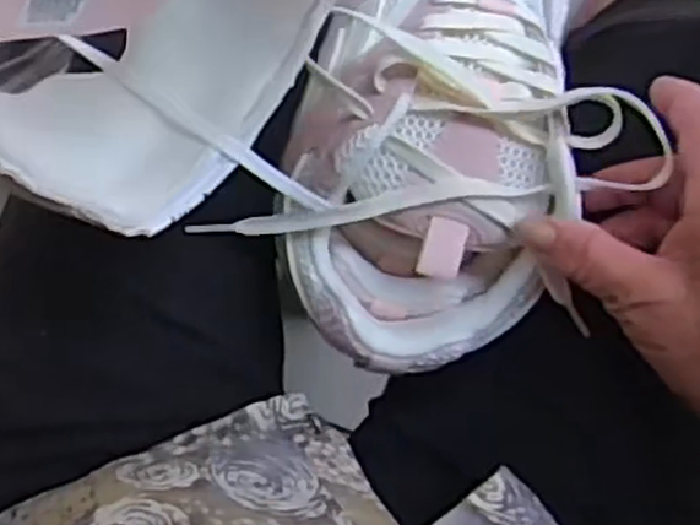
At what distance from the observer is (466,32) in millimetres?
391

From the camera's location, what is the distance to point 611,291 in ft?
1.196

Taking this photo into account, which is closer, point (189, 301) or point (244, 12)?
point (244, 12)

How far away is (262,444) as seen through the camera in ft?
1.266

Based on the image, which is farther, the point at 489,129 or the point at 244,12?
the point at 489,129

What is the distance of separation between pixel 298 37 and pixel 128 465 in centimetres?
18.2

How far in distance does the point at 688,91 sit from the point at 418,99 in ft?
0.333

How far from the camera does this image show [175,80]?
0.325 meters

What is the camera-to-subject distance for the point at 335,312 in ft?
1.243

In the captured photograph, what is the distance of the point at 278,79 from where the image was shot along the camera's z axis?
33.2 cm

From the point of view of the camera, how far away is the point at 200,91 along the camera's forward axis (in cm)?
32.7

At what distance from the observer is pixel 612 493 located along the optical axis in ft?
1.302

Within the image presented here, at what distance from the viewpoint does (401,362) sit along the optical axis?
0.384m

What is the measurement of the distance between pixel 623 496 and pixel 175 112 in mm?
233

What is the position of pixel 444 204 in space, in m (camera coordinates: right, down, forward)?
(0.034, -0.024, 0.379)

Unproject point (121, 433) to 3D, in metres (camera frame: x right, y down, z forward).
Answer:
(-0.099, 0.073, 0.380)

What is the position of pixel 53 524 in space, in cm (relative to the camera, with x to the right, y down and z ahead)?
(-11.2, 9.8, 33.1)

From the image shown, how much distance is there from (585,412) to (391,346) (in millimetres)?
83

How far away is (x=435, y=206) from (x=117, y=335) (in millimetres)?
143

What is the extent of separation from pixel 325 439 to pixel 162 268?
0.099 m
